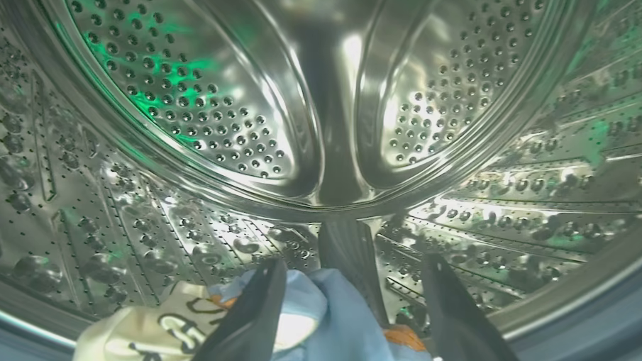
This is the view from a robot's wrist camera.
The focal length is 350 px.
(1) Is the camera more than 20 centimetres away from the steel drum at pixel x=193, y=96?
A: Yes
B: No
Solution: A: Yes
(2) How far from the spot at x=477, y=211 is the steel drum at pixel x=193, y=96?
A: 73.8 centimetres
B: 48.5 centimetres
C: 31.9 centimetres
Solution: C: 31.9 centimetres
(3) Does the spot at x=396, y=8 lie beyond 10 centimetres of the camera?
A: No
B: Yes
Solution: B: Yes
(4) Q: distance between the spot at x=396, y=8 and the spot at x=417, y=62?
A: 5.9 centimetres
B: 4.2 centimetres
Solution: A: 5.9 centimetres
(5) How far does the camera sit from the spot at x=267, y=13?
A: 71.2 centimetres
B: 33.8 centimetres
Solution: B: 33.8 centimetres
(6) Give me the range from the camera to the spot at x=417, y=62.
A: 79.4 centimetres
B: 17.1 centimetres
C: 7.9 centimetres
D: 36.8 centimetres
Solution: D: 36.8 centimetres
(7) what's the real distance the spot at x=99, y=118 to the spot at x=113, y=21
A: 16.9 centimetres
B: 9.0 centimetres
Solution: B: 9.0 centimetres
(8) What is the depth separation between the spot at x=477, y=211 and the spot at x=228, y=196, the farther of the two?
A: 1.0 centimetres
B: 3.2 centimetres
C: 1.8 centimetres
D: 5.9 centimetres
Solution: D: 5.9 centimetres
